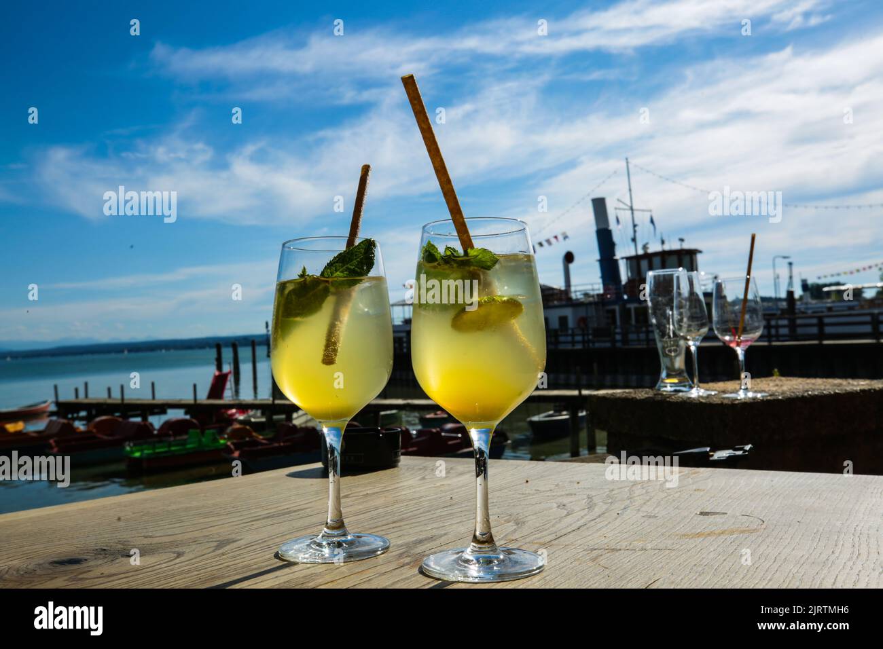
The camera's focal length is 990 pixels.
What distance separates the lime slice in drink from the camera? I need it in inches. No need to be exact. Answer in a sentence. I'd say 24 inches.
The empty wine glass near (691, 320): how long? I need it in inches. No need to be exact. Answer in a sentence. I'd say 7 inches.
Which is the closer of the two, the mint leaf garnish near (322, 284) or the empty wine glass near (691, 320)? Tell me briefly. The mint leaf garnish, it seems.
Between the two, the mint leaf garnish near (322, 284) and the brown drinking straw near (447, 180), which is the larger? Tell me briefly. The brown drinking straw, by longest dimension.
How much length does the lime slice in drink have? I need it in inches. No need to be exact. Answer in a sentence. It comes to about 2 inches.
